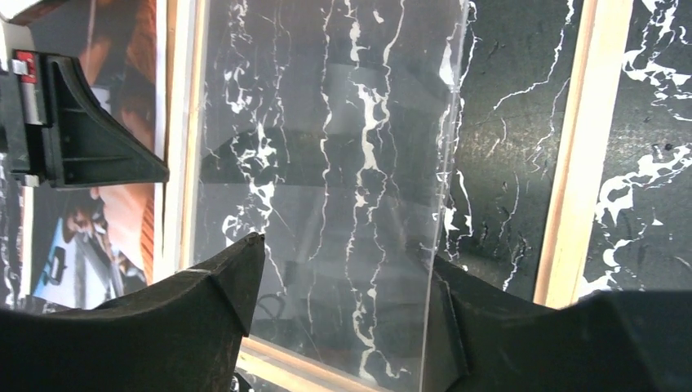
Query: How far from the camera would you say the pane at (330,108) is, in cm?
Result: 27.2 cm
